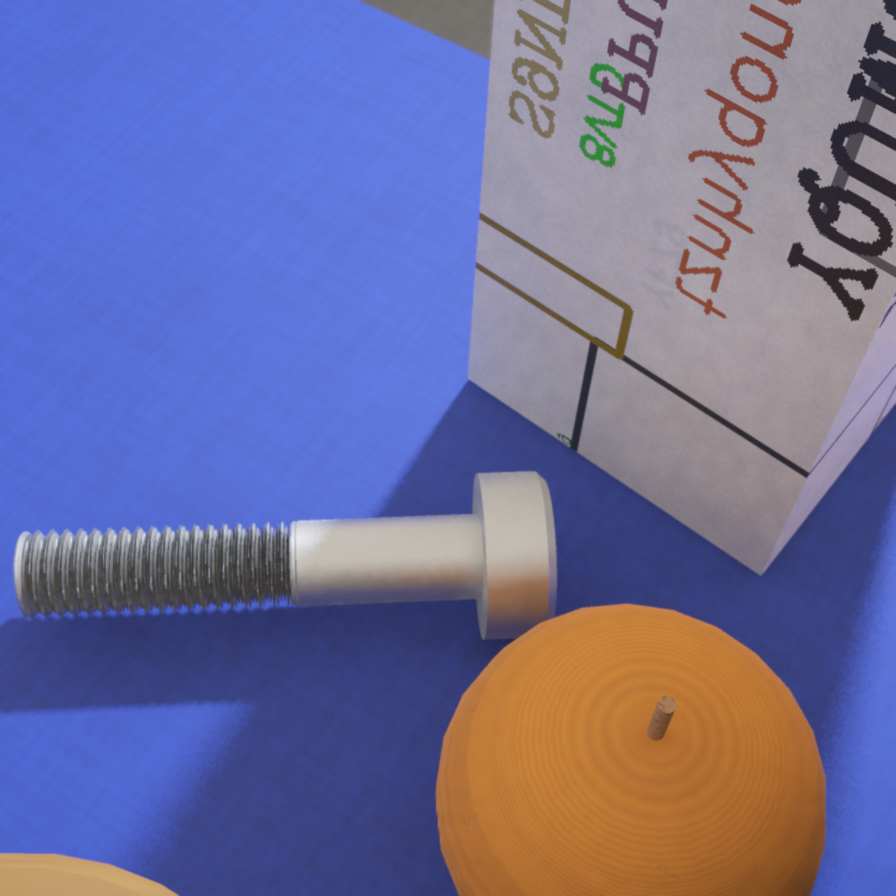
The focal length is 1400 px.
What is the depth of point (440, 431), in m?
0.290
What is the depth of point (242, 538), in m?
0.250
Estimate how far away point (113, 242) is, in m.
0.315
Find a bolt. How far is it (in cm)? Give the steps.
Location: (314, 563)
Endpoints: (13, 577), (555, 553)
Size in the image = √((555 − 13)² + (577 − 553)²) = 543 px
True size ≈ 9.5 cm
Depth = focal length × true size ÷ size in the image = 1400 × 9.5 ÷ 543 = 24.5 cm
